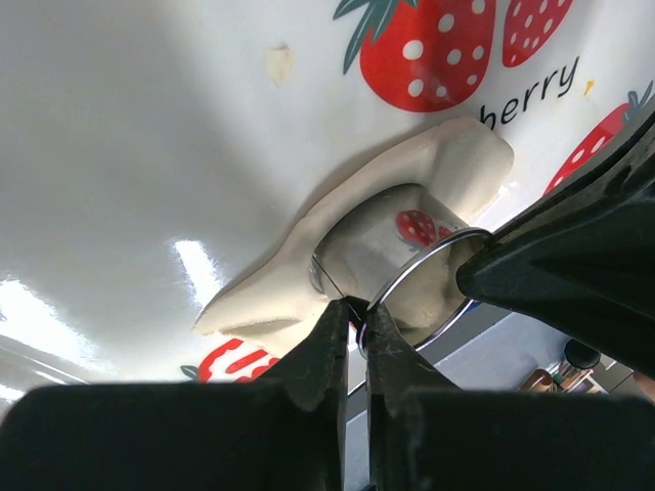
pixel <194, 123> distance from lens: 3.7in
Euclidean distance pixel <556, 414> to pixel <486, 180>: 5.9in
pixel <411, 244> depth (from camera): 5.4in
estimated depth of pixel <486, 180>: 6.7in
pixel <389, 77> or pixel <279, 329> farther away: pixel <279, 329>
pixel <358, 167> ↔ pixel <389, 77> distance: 1.1in
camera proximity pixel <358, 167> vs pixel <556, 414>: pixel <556, 414>
